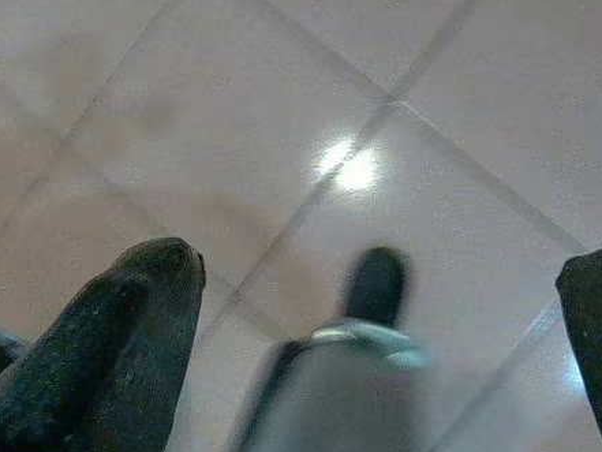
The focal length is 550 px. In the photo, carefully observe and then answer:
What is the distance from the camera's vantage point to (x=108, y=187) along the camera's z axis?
0.673 meters

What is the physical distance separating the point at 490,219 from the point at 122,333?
58.6 centimetres

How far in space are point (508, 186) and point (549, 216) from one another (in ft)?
0.182

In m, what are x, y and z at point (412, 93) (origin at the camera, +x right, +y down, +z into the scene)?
(0.126, -0.149, 0.622)

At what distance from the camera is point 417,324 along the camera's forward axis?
24.06 inches

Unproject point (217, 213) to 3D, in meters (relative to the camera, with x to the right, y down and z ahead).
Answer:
(-0.098, -0.014, 0.651)

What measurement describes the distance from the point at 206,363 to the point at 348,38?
0.409 m

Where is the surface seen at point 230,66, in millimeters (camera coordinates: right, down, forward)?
(-83, -187, 654)

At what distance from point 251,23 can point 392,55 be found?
0.552ft

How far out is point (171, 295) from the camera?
8.5 cm

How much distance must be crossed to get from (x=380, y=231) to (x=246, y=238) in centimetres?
15.5

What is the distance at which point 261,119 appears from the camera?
647 millimetres

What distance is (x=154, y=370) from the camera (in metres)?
0.078

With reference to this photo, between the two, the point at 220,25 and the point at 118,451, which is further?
the point at 220,25

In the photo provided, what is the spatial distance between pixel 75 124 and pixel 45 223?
125mm

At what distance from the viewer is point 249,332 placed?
2.094ft

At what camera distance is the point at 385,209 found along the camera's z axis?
0.623m

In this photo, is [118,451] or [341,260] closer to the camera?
[118,451]

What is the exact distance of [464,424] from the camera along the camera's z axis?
1.949 feet

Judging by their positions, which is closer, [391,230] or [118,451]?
[118,451]

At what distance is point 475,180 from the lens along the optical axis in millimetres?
610
